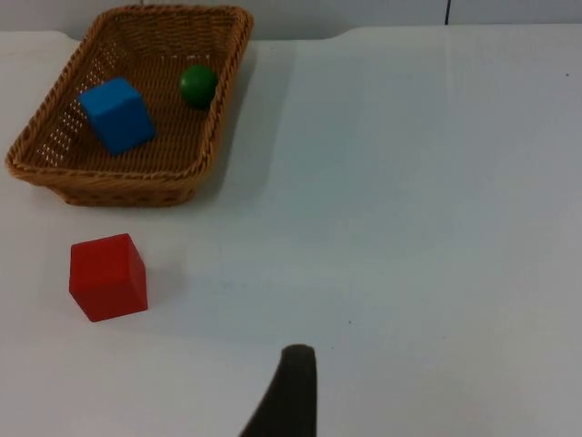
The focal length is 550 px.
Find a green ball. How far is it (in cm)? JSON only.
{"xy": [198, 81], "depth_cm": 59.8}
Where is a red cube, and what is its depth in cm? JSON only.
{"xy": [107, 287], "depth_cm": 43.7}
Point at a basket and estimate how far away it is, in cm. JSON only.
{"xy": [146, 45], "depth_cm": 69.3}
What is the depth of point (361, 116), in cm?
61.6
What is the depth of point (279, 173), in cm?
57.0
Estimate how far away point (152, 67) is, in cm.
68.5
